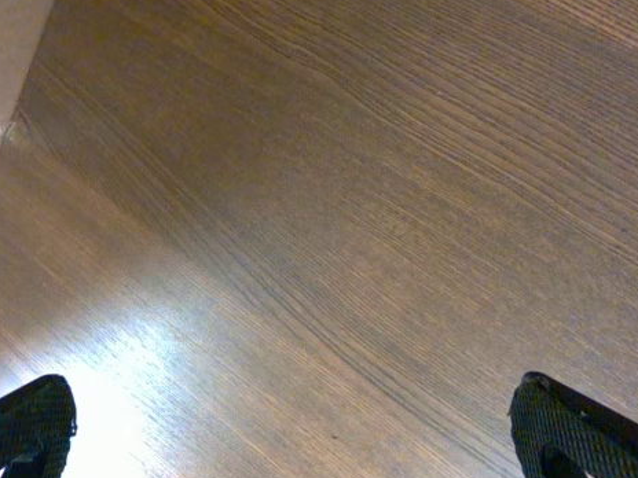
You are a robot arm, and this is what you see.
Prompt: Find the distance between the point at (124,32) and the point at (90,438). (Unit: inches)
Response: 14.9 in.

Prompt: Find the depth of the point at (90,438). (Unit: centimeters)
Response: 41.9 cm.

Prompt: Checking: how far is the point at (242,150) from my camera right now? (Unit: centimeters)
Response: 34.9 cm.

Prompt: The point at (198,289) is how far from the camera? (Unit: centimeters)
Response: 37.0 cm.

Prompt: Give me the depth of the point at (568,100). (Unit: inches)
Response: 11.1 in.

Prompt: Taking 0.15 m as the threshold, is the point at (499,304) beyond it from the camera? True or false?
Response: True.

